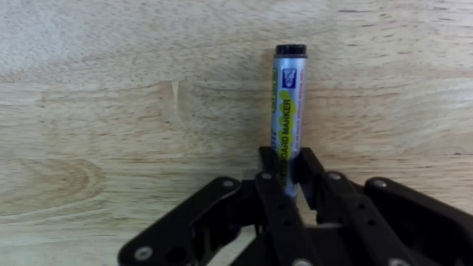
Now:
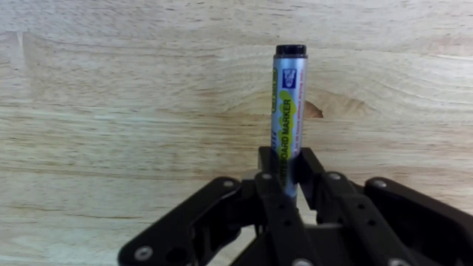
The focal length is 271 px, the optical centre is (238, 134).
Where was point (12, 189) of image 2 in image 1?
hidden
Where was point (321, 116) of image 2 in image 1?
out of view
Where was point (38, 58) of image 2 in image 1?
[193, 108]
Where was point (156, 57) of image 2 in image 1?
[329, 98]
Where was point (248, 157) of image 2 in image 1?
hidden
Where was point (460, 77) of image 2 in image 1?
out of view
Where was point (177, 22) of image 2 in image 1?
[357, 58]
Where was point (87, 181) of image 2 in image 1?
hidden
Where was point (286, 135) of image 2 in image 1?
moved
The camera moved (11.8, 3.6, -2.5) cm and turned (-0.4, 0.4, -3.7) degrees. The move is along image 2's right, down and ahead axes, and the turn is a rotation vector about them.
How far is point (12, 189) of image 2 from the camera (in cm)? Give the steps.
Same point in image 1: hidden, so can't triangulate
Depth ≈ 23.0 cm
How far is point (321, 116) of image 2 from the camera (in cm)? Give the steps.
Same point in image 1: out of view, so can't triangulate
Depth ≈ 20.9 cm
